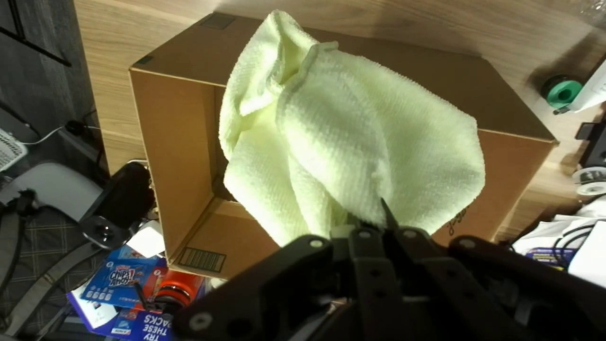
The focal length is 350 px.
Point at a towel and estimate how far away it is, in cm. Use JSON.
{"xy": [342, 138], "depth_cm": 15.6}
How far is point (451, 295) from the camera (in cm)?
8.9
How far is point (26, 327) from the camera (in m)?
1.23
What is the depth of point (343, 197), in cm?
14.9
